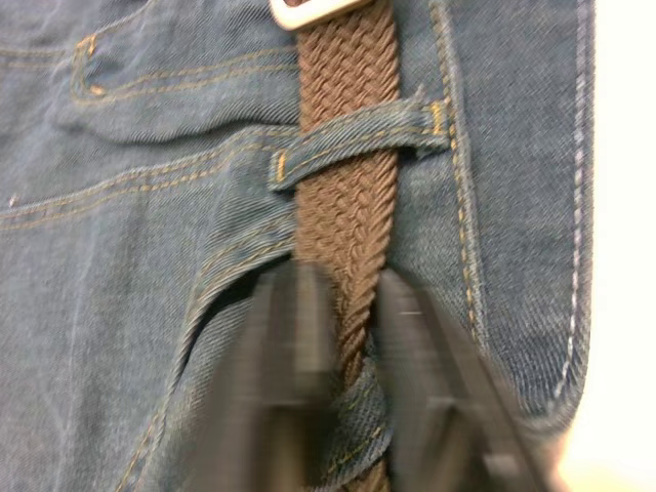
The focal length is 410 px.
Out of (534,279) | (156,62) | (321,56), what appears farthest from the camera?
(156,62)

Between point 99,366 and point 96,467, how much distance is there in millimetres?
29

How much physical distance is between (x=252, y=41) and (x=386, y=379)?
0.367 feet

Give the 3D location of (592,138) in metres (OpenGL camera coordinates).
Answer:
(0.062, 0.024, -0.093)

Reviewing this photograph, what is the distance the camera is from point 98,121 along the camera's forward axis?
15.6 cm

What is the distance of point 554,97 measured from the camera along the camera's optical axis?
0.096m

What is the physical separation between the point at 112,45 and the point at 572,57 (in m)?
0.168

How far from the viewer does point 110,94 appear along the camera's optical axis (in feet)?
0.519

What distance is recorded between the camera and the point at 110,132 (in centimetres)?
15.1

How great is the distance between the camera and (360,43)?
0.365 ft

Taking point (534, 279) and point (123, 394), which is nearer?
point (534, 279)

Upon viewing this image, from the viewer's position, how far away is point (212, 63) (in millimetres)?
137

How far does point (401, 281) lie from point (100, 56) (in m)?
0.165

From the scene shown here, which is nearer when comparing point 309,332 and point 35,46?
point 309,332

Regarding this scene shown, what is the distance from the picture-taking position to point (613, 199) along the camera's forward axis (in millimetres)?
91

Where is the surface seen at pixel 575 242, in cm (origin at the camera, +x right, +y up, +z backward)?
(5.6, 0.0, -8.9)

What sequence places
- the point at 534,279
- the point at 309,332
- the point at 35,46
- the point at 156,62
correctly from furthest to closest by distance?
the point at 35,46, the point at 156,62, the point at 534,279, the point at 309,332

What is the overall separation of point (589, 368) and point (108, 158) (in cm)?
16.7

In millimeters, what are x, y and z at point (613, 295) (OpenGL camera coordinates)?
(64, -11, -88)

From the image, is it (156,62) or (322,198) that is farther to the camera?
(156,62)

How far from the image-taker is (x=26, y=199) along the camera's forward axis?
176 mm

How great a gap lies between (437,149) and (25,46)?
0.729 feet

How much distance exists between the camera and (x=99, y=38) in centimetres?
17.4
